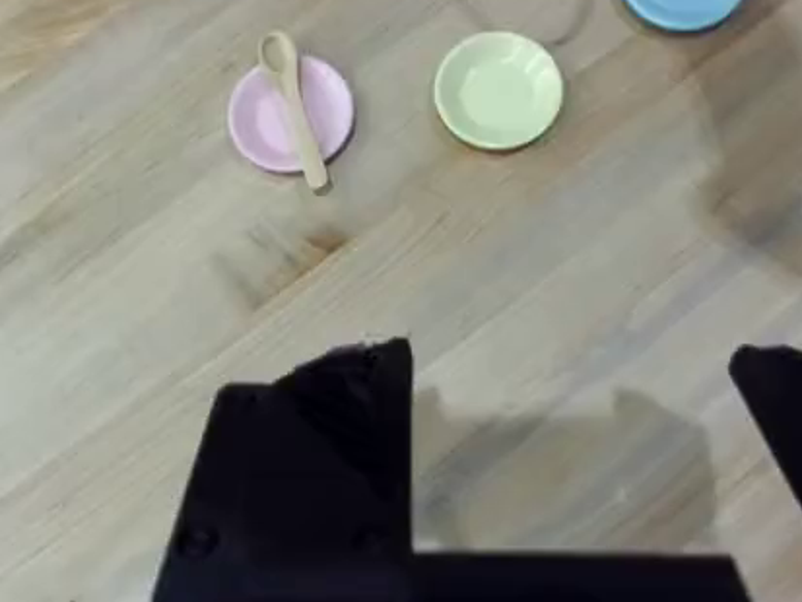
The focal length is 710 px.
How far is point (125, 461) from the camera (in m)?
0.413
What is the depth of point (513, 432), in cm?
40.6
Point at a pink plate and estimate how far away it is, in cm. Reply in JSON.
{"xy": [257, 109], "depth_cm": 45.1}
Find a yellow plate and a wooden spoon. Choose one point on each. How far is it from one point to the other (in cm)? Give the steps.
Yellow plate: at (500, 74), depth ~ 44.8 cm
Wooden spoon: at (278, 53), depth ~ 46.2 cm
Difference in the image plane ~ 14.4 cm
Depth difference = 46.2 - 44.8 = 1.4 cm
Total distance = sqrt(difference in the image plane**2 + depth difference**2) = sqrt(14.4**2 + 1.4**2) = 14.5 cm
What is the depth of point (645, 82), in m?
0.446
